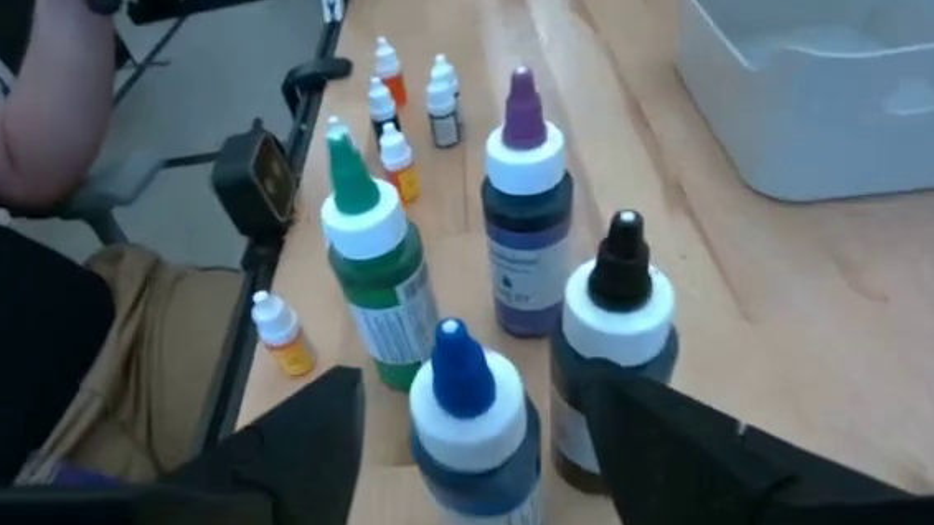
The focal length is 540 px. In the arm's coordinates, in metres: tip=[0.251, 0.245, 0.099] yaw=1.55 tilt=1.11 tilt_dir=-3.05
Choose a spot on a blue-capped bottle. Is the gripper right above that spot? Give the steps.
Blue-capped bottle: at (476, 416)
Spot straight below the gripper: (476, 377)
Error right in the image ≈ -0.002 m
Error up in the image ≈ -0.002 m
Image right, in the arm's axes = (cos(yaw), sin(yaw)) = (cos(1.55), sin(1.55)) = (0.021, 1.000)
Image up, in the arm's axes = (-sin(yaw), cos(yaw)) = (-1.000, 0.021)
Move = error right · image right + error up · image up = -0.002 · (0.021, 1.000) + (-0.002) · (-1.000, 0.021) = (0.002, -0.002) m
Target = tip + move = (0.251, 0.245) + (0.002, -0.002) = (0.253, 0.243) m
Length of the move = √(0.002² + (-0.002)²) = 0.003 m
Lined up (within 0.02 m)? 0.003 < 0.02, so yes
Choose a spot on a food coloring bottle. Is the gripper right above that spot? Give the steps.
Food coloring bottle: at (614, 339)
Spot straight below the gripper: (476, 377)
Error right in the image ≈ 0.033 m
Error up in the image ≈ 0.021 m
Image right, in the arm's axes = (cos(yaw), sin(yaw)) = (cos(1.55), sin(1.55)) = (0.021, 1.000)
Image up, in the arm's axes = (-sin(yaw), cos(yaw)) = (-1.000, 0.021)
Move = error right · image right + error up · image up = 0.033 · (0.021, 1.000) + 0.021 · (-1.000, 0.021) = (-0.020, 0.033) m
Target = tip + move = (0.251, 0.245) + (-0.020, 0.033) = (0.231, 0.278) m
Length of the move = √((-0.020)² + 0.033²) = 0.039 m
Lined up (within 0.02 m)? 0.039 ≥ 0.02, so no
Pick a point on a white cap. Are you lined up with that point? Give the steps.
White cap: at (274, 316)
Spot straight below the gripper: (476, 377)
Error right in the image ≈ -0.092 m
Error up in the image ≈ 0.085 m
Image right, in the arm's axes = (cos(yaw), sin(yaw)) = (cos(1.55), sin(1.55)) = (0.021, 1.000)
Image up, in the arm's axes = (-sin(yaw), cos(yaw)) = (-1.000, 0.021)
Move = error right · image right + error up · image up = -0.092 · (0.021, 1.000) + 0.085 · (-1.000, 0.021) = (-0.087, -0.090) m
Target = tip + move = (0.251, 0.245) + (-0.087, -0.090) = (0.164, 0.155) m
Length of the move = √((-0.087)² + (-0.090)²) = 0.125 m
Lined up (within 0.02 m)? 0.125 ≥ 0.02, so no
